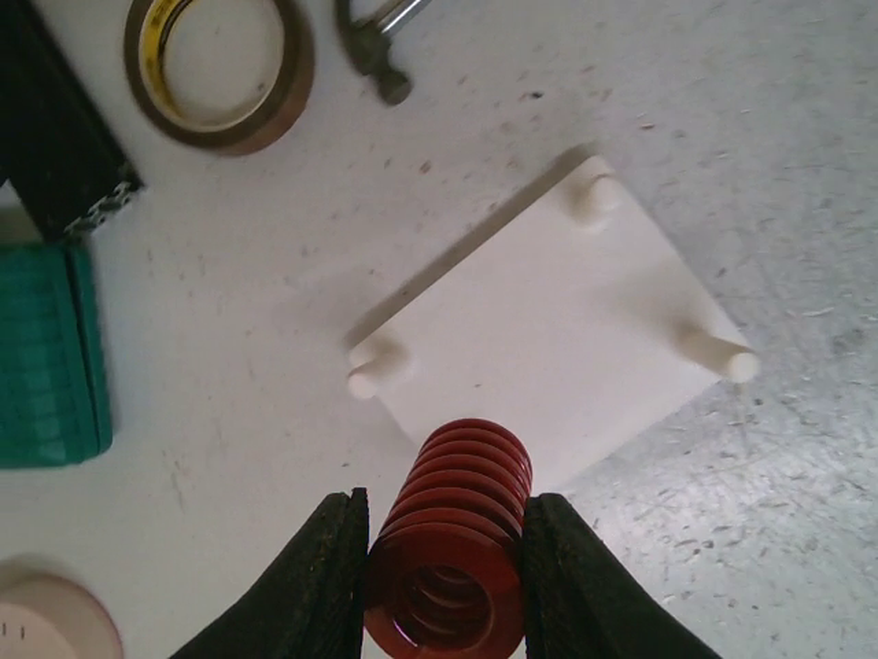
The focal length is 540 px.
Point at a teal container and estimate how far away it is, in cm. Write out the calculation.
Position in the image: (56, 424)
Endpoints: (56, 246), (56, 466)
Span in pixels = 466 - 246 = 220 px
Physical span ≈ 11.7 cm
Distance from the camera = focal length × physical span / span in pixels = 540 × 11.7 / 220 = 28.7 cm
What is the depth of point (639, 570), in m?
0.28
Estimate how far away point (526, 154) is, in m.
0.27
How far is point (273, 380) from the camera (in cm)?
30.0
